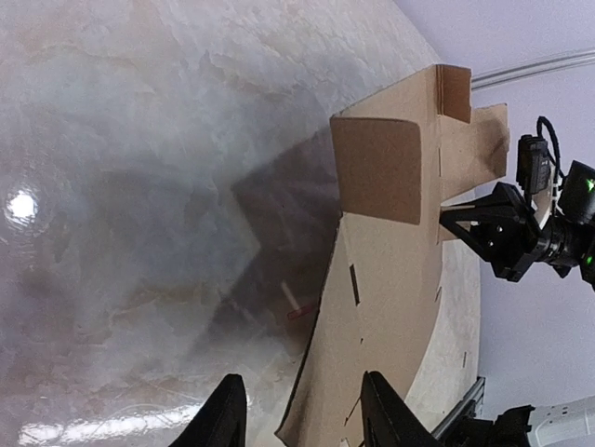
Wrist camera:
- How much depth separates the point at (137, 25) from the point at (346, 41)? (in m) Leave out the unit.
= 0.168
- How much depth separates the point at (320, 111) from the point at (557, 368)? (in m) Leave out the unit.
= 0.248
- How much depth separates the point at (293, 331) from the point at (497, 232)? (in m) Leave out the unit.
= 0.074
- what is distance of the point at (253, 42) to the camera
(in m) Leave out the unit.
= 0.223
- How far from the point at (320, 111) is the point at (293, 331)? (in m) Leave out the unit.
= 0.181
